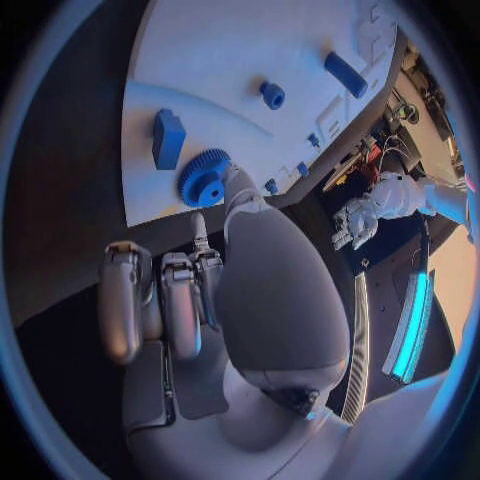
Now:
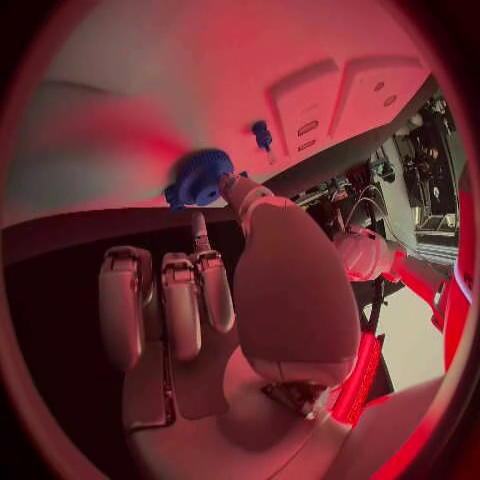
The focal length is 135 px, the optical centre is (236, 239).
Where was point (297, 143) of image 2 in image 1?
[329, 135]
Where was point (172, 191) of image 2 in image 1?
[270, 183]
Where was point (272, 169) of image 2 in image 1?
[316, 155]
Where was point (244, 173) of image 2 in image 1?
[302, 163]
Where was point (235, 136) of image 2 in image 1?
[301, 145]
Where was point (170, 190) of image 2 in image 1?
[269, 183]
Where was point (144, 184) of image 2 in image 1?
[258, 181]
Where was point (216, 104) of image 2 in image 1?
[297, 135]
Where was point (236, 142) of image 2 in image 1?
[301, 147]
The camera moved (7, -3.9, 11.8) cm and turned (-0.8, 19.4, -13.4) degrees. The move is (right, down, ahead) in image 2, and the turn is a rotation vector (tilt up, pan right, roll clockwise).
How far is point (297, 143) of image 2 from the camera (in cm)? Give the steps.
Match in image 1: (329, 135)
Lens distortion: too large to triangulate
Estimated depth ~ 13.6 cm
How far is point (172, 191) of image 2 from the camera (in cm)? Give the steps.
Match in image 1: (270, 183)
Lens distortion: too large to triangulate
Estimated depth ~ 13.4 cm
